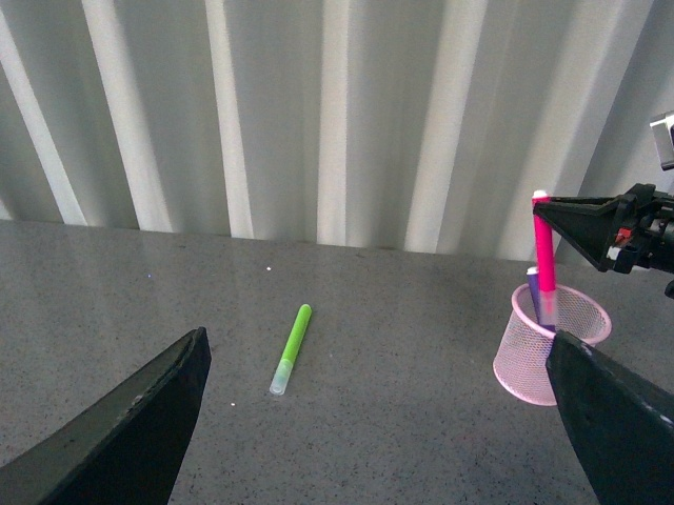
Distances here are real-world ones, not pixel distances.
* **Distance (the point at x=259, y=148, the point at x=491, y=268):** 39.6 centimeters
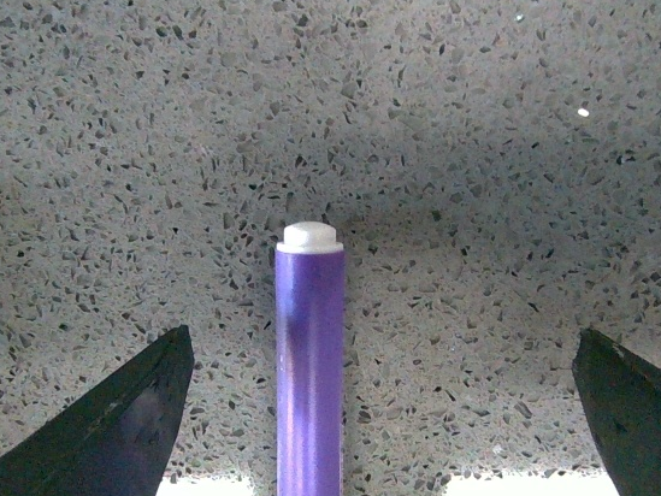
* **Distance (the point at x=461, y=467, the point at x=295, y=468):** 4.1 centimeters
